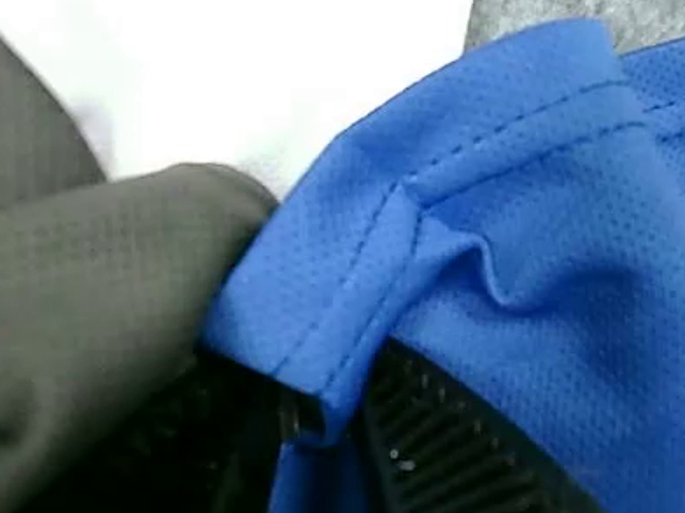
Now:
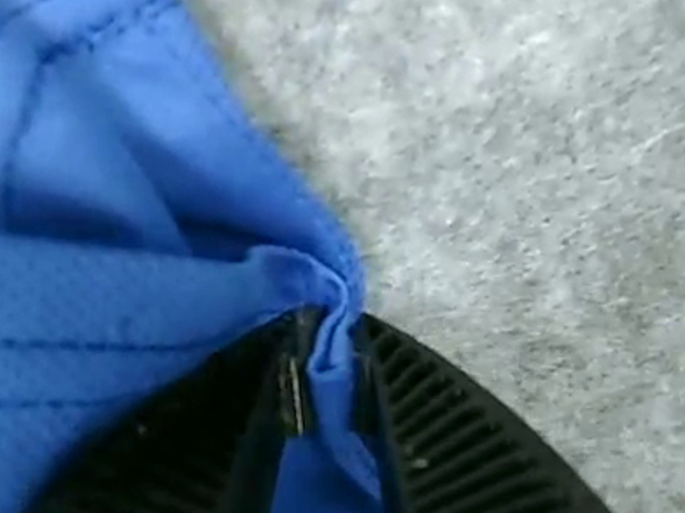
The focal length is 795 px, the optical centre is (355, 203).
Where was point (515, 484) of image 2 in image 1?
on the gripper
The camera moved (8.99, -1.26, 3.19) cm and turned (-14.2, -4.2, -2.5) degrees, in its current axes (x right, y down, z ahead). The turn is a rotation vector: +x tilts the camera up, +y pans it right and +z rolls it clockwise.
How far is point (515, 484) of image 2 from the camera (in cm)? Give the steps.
Same point in image 1: it moves with the camera, so can't triangulate
Depth ≈ 9.0 cm
